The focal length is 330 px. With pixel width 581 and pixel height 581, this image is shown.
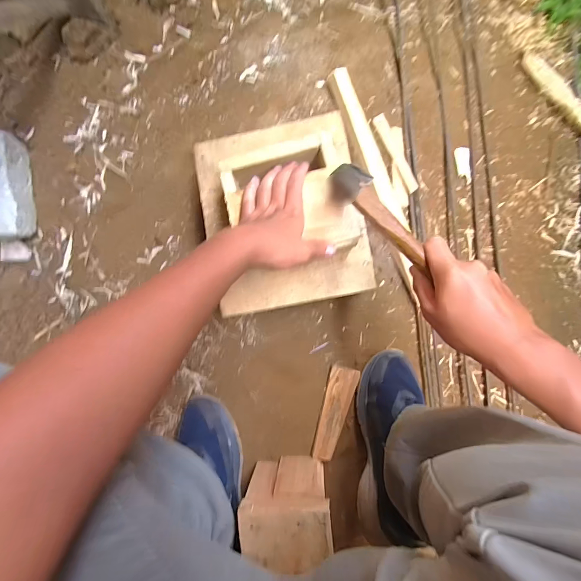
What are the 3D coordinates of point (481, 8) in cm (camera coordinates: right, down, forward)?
(43.2, -63.8, 74.8)

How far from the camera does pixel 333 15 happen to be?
26.33 inches

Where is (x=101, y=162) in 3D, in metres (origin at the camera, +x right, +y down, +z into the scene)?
(-0.372, -0.252, 0.653)

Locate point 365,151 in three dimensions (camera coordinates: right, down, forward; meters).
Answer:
(0.131, -0.242, 0.575)

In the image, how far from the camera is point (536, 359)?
0.27 metres

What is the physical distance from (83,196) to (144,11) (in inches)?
16.17

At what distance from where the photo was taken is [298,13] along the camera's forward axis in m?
0.67

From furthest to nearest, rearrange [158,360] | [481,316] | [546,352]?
[481,316] → [546,352] → [158,360]

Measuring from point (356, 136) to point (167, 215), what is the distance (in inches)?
14.76

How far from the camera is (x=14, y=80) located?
0.69 metres

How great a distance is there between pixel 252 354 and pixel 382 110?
50.6cm

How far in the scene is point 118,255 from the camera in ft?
2.13

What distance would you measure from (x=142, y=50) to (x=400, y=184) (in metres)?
0.59

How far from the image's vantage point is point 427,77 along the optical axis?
0.67 meters

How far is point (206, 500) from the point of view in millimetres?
447

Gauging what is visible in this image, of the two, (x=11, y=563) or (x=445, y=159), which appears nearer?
(x=11, y=563)

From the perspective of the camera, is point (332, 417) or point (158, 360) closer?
point (158, 360)

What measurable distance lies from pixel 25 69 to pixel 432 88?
2.769 ft

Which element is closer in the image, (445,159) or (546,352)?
(546,352)

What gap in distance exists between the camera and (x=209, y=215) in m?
0.50

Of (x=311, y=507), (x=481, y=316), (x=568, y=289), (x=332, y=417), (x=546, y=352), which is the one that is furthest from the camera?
(x=568, y=289)

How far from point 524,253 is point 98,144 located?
0.87 m

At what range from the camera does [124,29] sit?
0.68 metres
